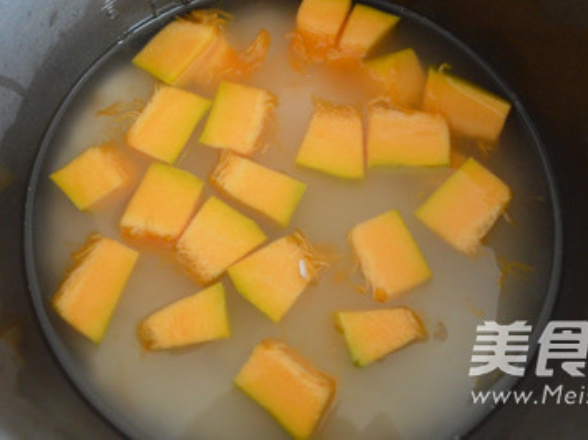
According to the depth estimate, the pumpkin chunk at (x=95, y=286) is 366 mm from the camera.
